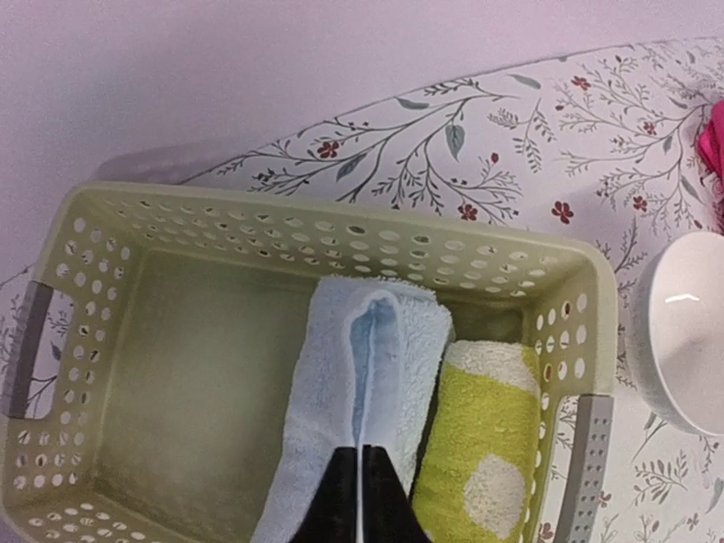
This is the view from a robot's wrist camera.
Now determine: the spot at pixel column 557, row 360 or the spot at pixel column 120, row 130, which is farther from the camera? The spot at pixel column 120, row 130.
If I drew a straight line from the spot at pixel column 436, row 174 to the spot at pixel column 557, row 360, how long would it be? 148 millimeters.
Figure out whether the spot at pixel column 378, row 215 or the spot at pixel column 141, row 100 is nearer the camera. The spot at pixel column 378, row 215.
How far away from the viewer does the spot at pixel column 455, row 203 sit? 250 millimeters.
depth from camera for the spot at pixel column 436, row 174 258 millimeters.
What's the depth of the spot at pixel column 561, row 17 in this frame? 252 millimeters.
